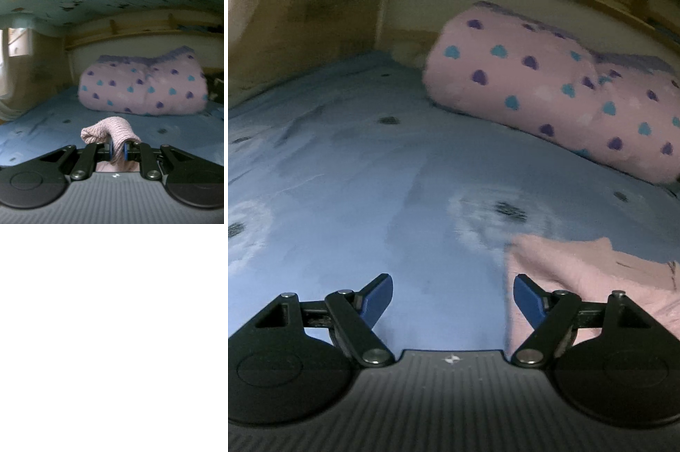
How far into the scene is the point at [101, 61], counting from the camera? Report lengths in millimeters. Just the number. 928
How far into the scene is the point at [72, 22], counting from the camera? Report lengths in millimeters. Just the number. 1038
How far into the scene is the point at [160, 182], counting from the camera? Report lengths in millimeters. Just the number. 53
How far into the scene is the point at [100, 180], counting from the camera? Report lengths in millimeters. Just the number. 53
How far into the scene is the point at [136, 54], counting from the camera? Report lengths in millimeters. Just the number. 1198
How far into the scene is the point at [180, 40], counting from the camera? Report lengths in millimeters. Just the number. 978
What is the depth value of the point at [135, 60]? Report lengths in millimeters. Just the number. 833
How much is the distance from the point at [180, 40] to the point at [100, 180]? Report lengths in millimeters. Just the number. 1358
